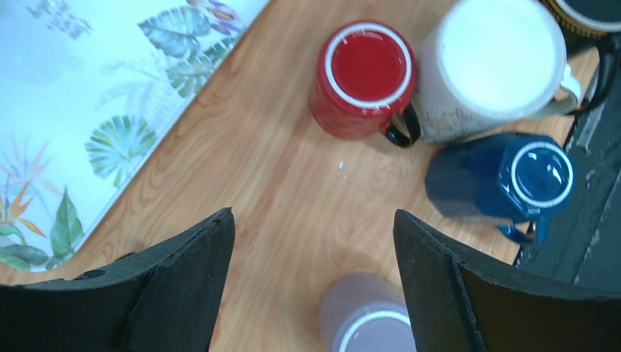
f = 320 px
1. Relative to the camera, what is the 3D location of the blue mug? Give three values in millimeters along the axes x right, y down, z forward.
(132, 0, 227)
